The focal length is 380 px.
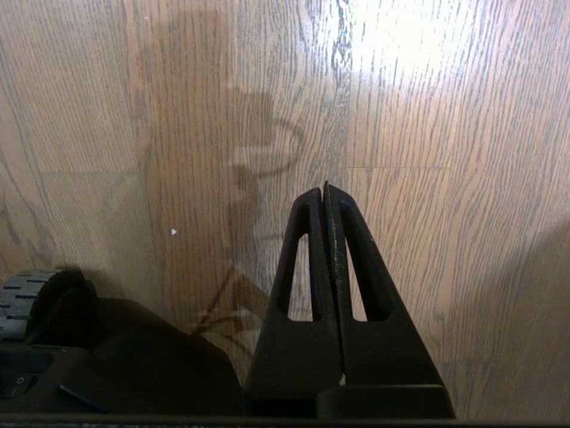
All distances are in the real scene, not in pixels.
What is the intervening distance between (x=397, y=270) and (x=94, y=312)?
16.72 inches

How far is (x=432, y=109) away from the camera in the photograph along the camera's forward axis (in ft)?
1.421

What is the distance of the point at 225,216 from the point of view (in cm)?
49.8

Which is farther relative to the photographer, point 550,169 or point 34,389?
point 550,169

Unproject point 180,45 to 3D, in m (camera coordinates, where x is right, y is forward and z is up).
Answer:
(-0.113, 0.418, 0.183)

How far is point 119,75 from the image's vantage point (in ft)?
1.417

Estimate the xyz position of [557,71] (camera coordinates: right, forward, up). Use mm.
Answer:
(296, 407, 155)

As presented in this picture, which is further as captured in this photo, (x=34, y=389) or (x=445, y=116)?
(x=445, y=116)

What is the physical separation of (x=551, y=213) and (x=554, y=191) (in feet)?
0.098

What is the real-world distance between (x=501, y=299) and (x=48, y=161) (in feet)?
2.041

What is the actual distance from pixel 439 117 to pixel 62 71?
0.428 meters

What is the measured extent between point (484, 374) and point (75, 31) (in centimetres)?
71.5

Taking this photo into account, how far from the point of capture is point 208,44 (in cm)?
41.6

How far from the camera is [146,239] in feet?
1.692

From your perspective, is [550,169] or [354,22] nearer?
[354,22]

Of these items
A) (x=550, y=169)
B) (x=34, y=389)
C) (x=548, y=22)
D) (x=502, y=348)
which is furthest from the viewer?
(x=502, y=348)

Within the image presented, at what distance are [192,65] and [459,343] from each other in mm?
527

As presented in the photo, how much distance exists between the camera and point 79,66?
43.0cm

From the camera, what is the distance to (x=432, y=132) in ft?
1.454

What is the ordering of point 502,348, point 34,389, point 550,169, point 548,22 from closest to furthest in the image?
1. point 34,389
2. point 548,22
3. point 550,169
4. point 502,348

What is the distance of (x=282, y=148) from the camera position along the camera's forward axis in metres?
0.459

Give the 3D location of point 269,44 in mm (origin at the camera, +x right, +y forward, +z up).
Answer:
(-17, 414, 183)

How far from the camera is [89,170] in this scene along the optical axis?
0.479 meters
